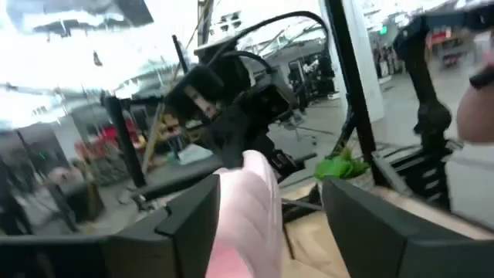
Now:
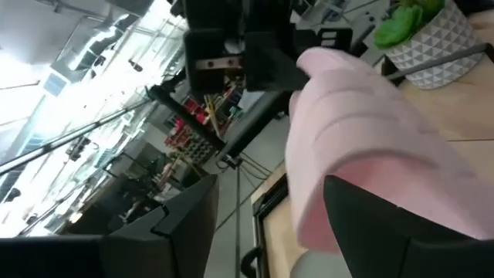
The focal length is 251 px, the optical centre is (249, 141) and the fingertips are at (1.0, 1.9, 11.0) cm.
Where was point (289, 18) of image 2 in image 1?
[268, 125]
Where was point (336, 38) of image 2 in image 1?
[284, 165]
